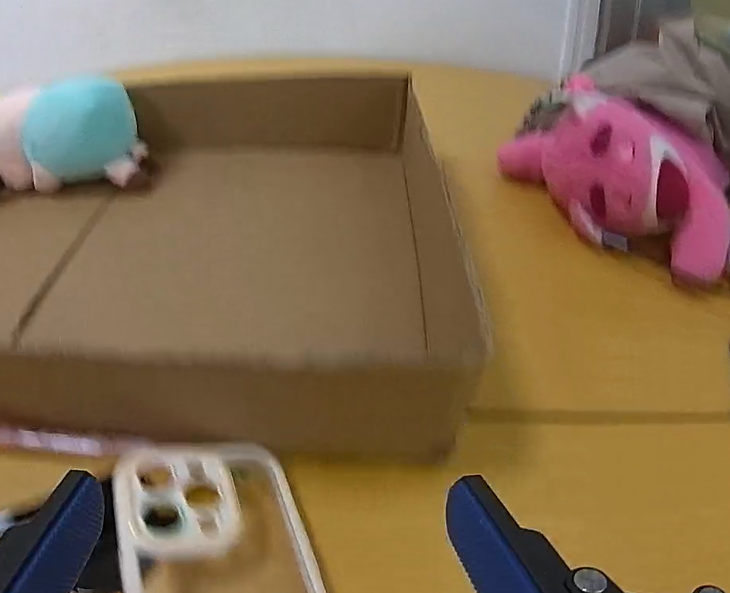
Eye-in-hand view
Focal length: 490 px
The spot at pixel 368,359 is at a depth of 159 mm.
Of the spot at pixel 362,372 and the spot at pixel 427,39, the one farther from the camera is the spot at pixel 427,39.
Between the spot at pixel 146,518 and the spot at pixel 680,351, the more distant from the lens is the spot at pixel 680,351.
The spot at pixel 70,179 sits 374 mm from the camera.
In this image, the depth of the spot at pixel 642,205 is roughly 338 mm.
